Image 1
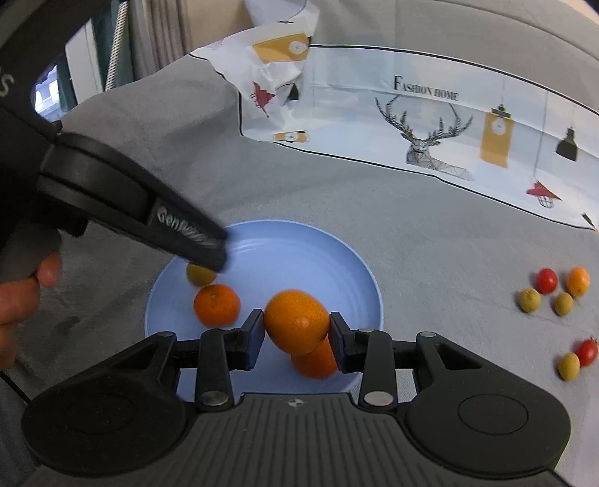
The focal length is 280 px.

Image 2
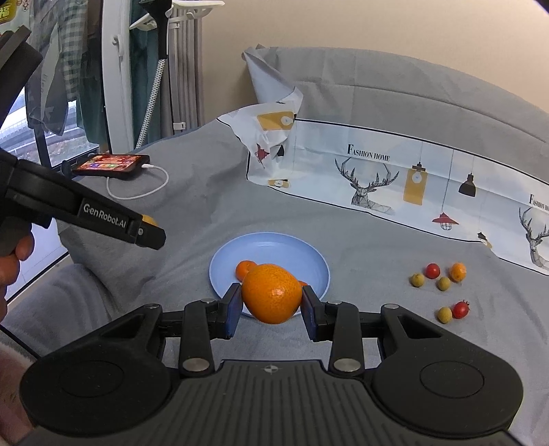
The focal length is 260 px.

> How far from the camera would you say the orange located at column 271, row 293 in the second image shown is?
about 122 millimeters
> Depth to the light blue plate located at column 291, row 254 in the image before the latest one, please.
about 275 millimeters
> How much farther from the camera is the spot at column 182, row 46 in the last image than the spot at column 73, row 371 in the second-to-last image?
632 millimeters
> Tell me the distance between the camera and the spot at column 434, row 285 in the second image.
about 418 millimeters
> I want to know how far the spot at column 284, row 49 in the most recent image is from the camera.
about 683 millimeters
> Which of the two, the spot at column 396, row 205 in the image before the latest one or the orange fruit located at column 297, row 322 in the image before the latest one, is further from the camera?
the spot at column 396, row 205 in the image before the latest one
